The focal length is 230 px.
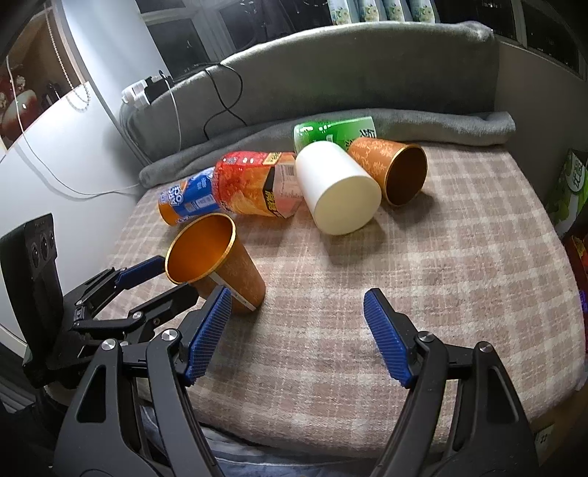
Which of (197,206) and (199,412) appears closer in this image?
(199,412)

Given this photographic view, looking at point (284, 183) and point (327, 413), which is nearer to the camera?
point (327, 413)

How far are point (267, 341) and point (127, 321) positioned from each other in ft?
0.421

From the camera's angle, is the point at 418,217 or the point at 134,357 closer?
the point at 134,357

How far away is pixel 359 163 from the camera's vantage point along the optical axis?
0.816 feet

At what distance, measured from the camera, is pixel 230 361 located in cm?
18.8

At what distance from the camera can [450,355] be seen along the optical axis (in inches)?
2.46

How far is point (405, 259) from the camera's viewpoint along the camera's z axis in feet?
0.669

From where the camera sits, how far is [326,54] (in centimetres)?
27.5

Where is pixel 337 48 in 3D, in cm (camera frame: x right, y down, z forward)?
(6.6, -28.6, 26.2)

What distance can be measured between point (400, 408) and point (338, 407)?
0.163 feet

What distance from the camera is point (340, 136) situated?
289 millimetres

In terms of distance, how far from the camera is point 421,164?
0.750 ft

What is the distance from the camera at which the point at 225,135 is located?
1.397 ft

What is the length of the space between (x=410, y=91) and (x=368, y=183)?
24.0 cm

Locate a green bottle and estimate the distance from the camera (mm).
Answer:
[331, 132], 291 mm

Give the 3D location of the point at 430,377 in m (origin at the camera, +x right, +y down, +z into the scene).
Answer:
(0.043, 0.046, 0.051)

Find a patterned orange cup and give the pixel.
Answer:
(390,169)

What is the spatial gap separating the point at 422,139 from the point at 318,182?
22.2cm
